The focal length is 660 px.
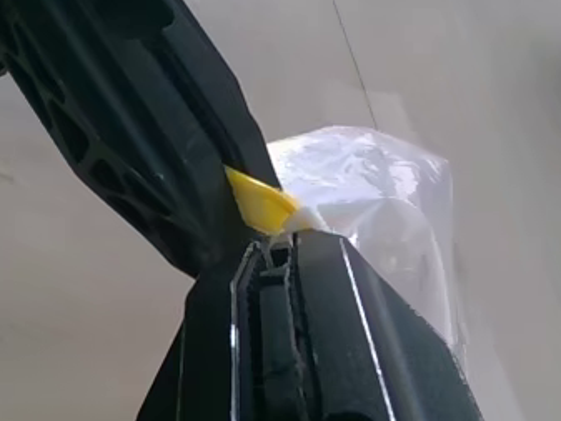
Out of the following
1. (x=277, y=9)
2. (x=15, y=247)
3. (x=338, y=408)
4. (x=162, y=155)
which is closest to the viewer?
(x=338, y=408)

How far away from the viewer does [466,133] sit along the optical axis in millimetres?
430

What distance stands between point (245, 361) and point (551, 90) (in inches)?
20.84

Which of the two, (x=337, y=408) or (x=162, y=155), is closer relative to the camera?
(x=337, y=408)

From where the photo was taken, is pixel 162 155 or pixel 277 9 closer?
pixel 162 155

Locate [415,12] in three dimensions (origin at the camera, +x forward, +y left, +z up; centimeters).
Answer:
(45.3, -9.0, 13.4)

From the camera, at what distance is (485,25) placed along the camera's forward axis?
0.509 meters

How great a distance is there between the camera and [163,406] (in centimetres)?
6.5

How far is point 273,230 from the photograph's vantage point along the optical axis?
114 mm

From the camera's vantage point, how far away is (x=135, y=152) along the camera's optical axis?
0.108 m

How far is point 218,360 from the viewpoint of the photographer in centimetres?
6.7

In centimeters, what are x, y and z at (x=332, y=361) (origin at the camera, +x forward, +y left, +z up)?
(6.4, -0.5, -1.5)

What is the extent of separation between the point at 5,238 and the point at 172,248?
0.364 ft

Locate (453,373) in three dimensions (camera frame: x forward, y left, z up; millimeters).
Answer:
(67, -17, -16)

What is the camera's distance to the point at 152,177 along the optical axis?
0.108m

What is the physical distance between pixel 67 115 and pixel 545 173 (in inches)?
16.50

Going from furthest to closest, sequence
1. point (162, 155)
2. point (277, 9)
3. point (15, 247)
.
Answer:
point (277, 9) → point (15, 247) → point (162, 155)

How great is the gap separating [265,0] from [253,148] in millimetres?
242

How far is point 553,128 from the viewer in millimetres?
513

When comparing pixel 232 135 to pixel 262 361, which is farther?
pixel 232 135

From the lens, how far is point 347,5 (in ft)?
1.305

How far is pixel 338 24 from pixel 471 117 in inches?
4.61

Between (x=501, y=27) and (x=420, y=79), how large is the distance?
14.2 cm
